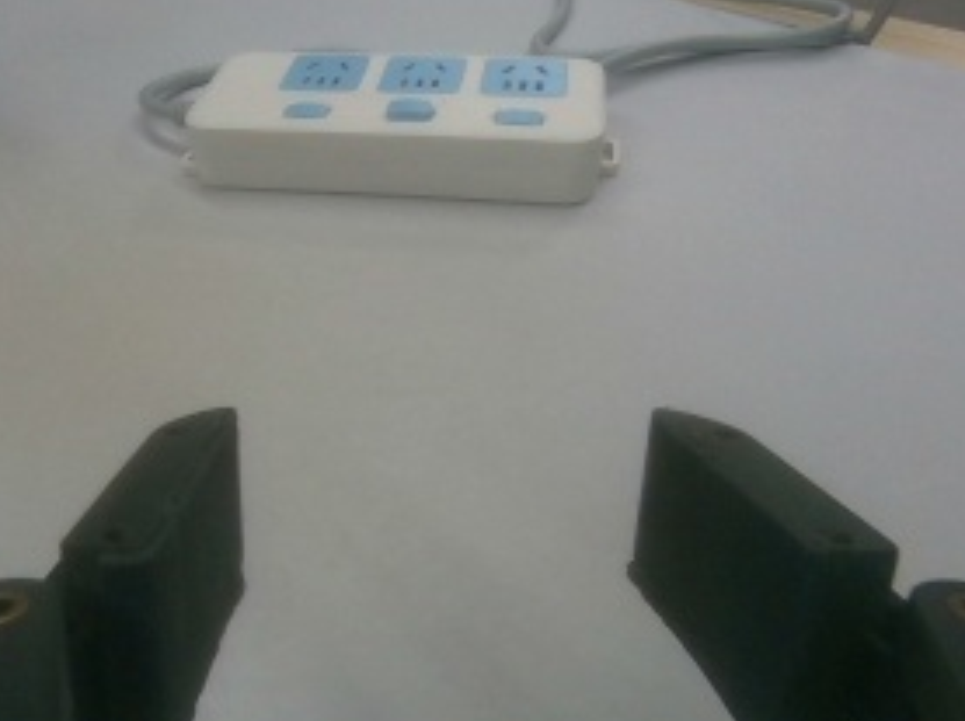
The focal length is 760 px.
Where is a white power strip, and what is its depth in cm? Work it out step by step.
Location: (405, 123)
Edges: (189, 122), (604, 130)
Span in the image = √((604 − 189)² + (130 − 122)²) = 415 px
Real span ≈ 16.2 cm
Distance from the camera = focal length × real span / span in the image = 760 × 16.2 / 415 = 29.7 cm
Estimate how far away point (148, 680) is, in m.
0.069
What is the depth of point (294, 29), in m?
0.431
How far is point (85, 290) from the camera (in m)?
0.283
